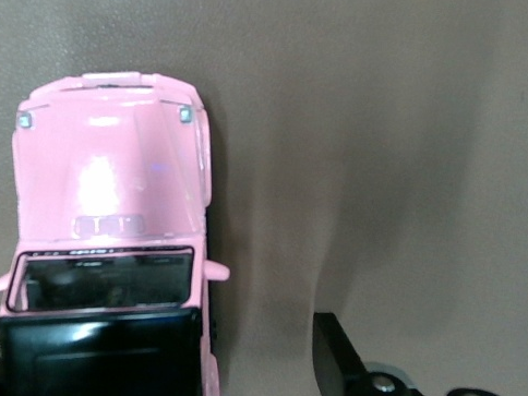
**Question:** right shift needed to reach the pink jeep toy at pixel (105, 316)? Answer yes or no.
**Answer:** No.

